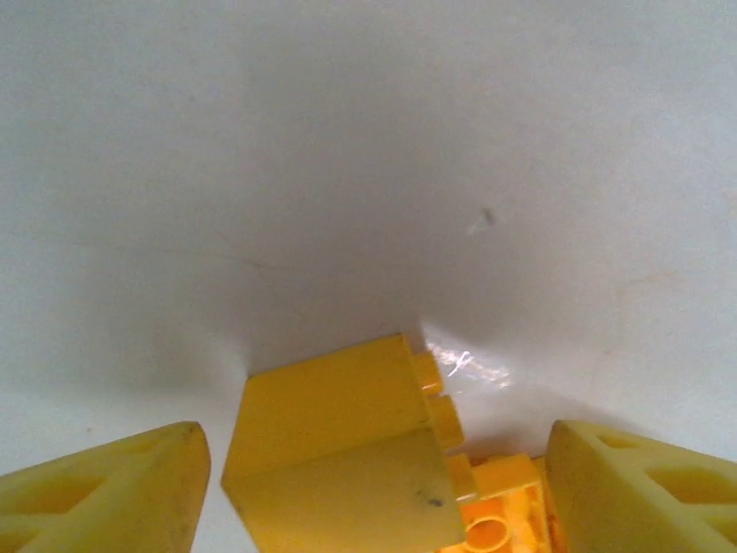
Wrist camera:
> Find the depth of the surface at (503, 446).
120 millimeters
> Find the depth of the surface at (469, 171).
91 millimeters
> Find the depth of the surface at (491, 289).
102 millimeters
> Find the depth of the surface at (174, 442).
81 millimeters
> Find the depth of the surface at (678, 376).
117 millimeters
> Find the depth of the surface at (305, 469).
78 millimeters
